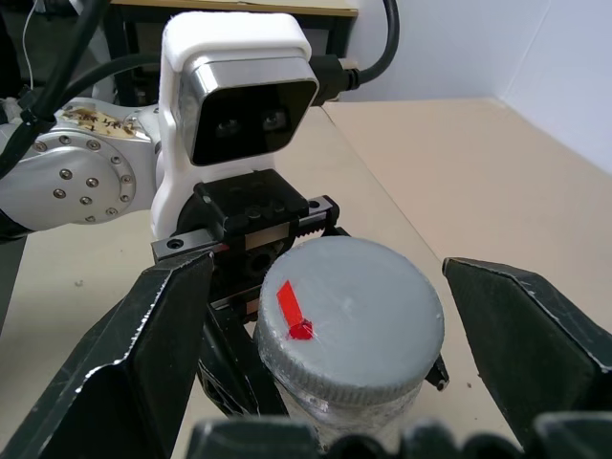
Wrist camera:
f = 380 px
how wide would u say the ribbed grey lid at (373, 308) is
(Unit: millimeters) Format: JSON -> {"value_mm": 46}
